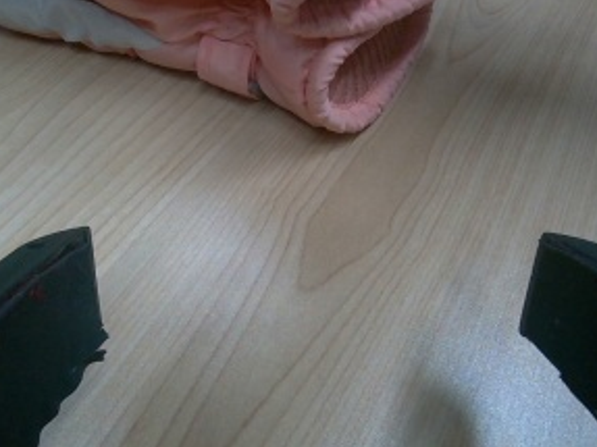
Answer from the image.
Point (356, 358): less than 0.046 meters from camera?
[1] No
[2] Yes
=> [1] No
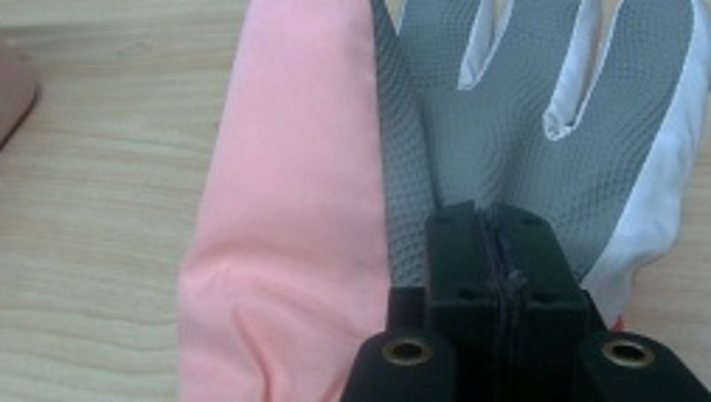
Point (161, 71): less than 0.17 meters from camera?
[1] Yes
[2] No
=> [2] No
